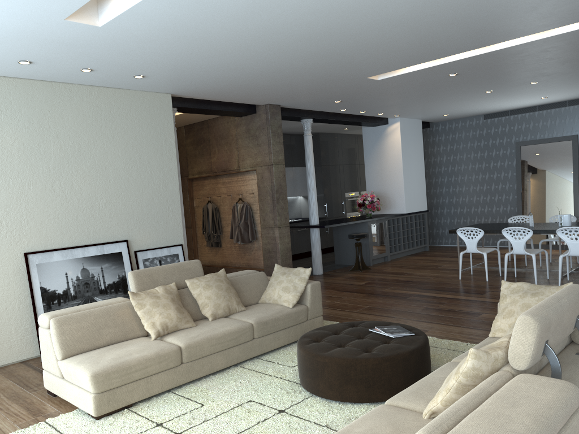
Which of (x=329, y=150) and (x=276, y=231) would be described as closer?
(x=276, y=231)

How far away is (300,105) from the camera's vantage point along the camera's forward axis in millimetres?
8310

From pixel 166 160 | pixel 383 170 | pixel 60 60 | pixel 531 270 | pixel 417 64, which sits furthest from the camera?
pixel 383 170

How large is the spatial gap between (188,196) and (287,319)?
5265 mm

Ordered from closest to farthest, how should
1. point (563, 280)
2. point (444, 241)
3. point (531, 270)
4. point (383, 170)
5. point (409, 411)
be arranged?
1. point (409, 411)
2. point (563, 280)
3. point (531, 270)
4. point (383, 170)
5. point (444, 241)

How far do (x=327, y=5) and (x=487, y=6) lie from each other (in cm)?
141

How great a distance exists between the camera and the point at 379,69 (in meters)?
6.21

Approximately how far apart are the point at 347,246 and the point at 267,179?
292cm

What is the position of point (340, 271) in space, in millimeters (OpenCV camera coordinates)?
(964, 1039, 9551)

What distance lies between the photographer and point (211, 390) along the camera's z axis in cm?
405

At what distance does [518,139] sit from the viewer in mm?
10805

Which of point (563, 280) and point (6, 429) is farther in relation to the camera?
point (563, 280)

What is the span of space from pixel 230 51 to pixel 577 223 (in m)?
6.24

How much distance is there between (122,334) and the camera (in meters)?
4.31

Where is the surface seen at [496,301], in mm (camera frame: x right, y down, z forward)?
(2605, 1065, 6320)

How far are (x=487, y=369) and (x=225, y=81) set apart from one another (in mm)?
4899

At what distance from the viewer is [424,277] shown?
27.3ft

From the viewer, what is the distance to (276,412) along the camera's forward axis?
3.53 meters

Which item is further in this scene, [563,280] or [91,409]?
[563,280]

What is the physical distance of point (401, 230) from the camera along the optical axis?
10.8 metres

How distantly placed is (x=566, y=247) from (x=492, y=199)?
1.86 metres

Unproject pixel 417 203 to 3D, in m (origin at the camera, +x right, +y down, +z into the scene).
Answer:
(2.85, -0.31, 11.17)

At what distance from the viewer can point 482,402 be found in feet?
6.52
